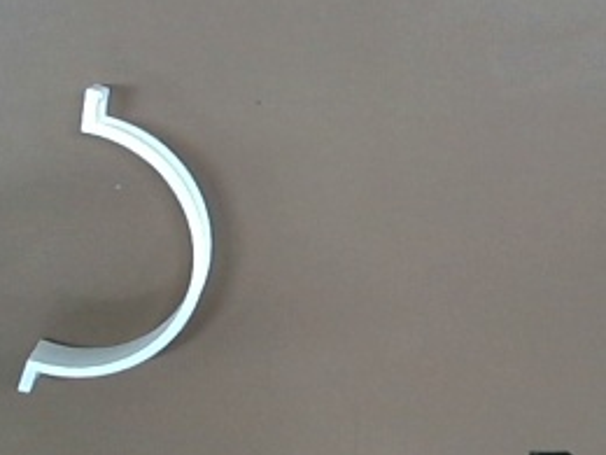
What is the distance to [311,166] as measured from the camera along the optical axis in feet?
1.79

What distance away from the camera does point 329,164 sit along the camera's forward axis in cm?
54.4

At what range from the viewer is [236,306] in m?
0.57

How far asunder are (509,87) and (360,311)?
165 millimetres

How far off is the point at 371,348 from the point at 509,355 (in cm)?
8.6

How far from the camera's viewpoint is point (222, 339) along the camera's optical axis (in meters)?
0.58

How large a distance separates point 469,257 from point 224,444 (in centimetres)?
19.8

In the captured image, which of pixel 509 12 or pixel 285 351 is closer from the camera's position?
pixel 509 12

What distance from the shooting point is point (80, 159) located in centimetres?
55.0

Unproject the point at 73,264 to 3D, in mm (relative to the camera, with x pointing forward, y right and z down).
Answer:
(569, -142, 22)

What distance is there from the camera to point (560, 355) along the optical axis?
571 millimetres

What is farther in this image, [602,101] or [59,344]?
[59,344]

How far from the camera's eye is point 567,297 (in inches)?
22.05

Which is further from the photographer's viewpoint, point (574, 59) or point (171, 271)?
point (171, 271)

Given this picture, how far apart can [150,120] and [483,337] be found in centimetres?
24.5

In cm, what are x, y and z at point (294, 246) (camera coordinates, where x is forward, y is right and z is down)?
(55.9, -0.5, 1.0)

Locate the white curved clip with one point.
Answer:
[201, 243]

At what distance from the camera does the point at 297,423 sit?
0.59m
